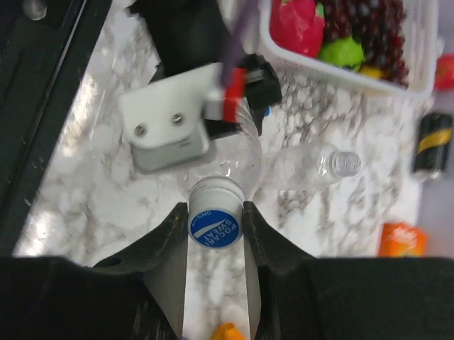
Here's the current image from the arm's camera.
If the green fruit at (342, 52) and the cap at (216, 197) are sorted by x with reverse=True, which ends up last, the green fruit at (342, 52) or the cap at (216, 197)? the cap
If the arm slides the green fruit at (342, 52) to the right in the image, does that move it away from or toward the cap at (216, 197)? away from
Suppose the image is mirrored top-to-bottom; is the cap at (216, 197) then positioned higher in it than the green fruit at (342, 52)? yes
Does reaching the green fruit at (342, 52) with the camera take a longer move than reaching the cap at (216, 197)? yes
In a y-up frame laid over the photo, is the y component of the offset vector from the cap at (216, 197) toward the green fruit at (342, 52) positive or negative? positive
